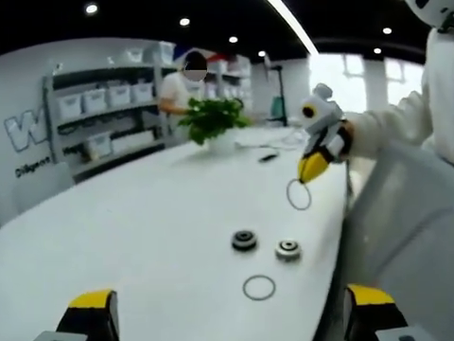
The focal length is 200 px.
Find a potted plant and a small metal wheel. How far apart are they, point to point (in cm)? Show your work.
Potted plant: pixel (209, 119), depth ≈ 89.1 cm
Small metal wheel: pixel (243, 240), depth ≈ 32.3 cm
Offset in the image plane ≈ 44.8 cm
Depth offset = 89.1 − 32.3 = 56.8 cm
Distance = √(offset in the image plane² + depth offset²) = √(44.8² + 56.8²) = 72.3 cm
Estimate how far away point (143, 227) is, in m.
0.422
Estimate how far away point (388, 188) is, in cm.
25.2
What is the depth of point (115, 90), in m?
1.805
